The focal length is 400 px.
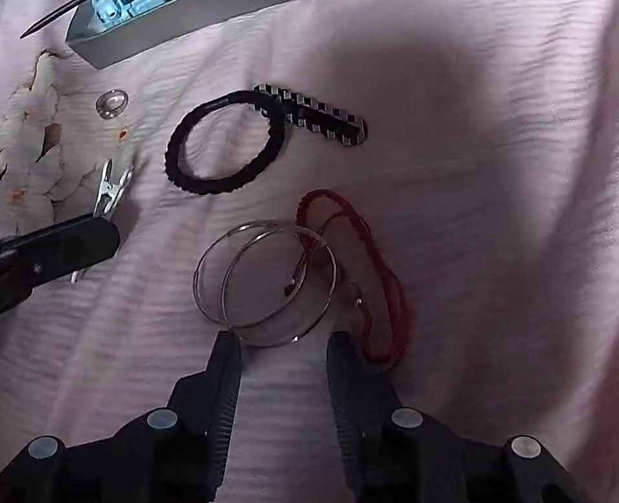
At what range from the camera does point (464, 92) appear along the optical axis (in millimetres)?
139

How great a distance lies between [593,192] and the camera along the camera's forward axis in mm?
107

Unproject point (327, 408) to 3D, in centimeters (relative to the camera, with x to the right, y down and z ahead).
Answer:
(0.6, 4.9, 11.8)

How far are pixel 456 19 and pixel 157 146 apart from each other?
6.08 inches

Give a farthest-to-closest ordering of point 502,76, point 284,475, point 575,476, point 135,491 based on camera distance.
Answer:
point 502,76
point 284,475
point 575,476
point 135,491

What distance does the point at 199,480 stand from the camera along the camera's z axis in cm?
6.6

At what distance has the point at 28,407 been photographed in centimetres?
14.0

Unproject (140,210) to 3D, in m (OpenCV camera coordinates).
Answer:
(-0.076, -0.018, 0.169)

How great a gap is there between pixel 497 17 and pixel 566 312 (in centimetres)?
12.9

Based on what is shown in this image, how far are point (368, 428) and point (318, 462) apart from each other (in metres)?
0.047

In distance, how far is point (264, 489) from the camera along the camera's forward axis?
0.114m

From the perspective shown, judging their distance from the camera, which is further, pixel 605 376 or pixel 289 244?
pixel 289 244

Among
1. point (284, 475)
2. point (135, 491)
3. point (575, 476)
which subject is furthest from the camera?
point (284, 475)

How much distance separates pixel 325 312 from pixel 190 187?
7.7cm

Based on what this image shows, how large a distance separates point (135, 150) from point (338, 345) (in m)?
0.150

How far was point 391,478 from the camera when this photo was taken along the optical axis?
6.7 cm

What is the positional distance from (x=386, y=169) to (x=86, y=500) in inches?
5.29

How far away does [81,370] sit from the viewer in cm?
13.9

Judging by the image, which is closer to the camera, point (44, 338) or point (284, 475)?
point (284, 475)

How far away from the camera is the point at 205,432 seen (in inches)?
2.93

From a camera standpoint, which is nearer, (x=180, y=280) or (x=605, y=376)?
(x=605, y=376)

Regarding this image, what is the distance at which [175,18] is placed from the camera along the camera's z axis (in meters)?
0.192

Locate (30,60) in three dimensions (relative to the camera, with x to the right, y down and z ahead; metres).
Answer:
(-0.246, -0.170, 0.261)
